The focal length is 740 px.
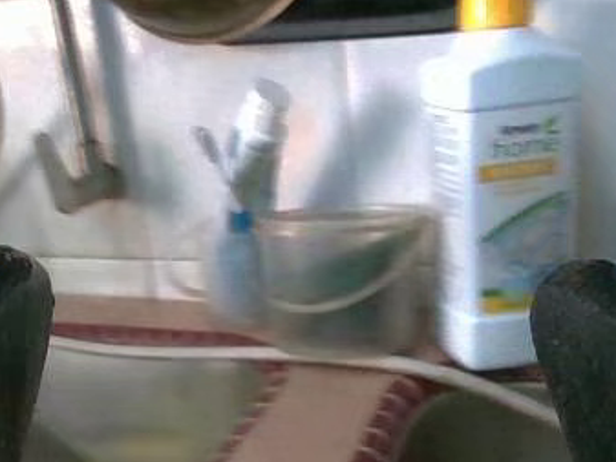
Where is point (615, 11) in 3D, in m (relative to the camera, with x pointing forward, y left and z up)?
(0.478, -0.188, 0.135)

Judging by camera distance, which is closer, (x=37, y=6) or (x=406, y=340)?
(x=406, y=340)

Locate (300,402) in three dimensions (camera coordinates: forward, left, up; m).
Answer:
(0.449, 0.005, -0.105)

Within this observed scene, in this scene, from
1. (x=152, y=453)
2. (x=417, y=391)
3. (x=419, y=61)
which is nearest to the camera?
(x=417, y=391)

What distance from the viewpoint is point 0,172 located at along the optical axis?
2.210 feet

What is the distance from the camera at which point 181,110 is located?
23.41 inches

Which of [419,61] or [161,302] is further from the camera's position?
[161,302]

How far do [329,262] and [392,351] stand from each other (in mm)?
72

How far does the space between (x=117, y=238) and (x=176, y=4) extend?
237mm

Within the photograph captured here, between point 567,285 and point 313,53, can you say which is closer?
point 567,285

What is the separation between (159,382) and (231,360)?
0.242ft

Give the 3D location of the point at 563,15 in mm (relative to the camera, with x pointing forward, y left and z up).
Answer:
(486, -160, 136)

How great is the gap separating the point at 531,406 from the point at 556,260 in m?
0.089

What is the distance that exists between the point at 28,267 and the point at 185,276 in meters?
0.553

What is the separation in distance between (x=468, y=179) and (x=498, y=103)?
0.045 metres

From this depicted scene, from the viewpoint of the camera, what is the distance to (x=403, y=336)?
18.78 inches

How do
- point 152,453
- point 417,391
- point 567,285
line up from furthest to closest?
point 152,453, point 417,391, point 567,285

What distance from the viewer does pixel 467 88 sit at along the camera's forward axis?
1.378 ft

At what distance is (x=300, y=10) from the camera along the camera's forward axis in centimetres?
50.4

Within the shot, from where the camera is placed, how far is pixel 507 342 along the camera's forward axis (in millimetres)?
460

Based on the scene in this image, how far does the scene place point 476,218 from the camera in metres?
0.438

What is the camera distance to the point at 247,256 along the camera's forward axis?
21.24 inches

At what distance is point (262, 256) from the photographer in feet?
1.634
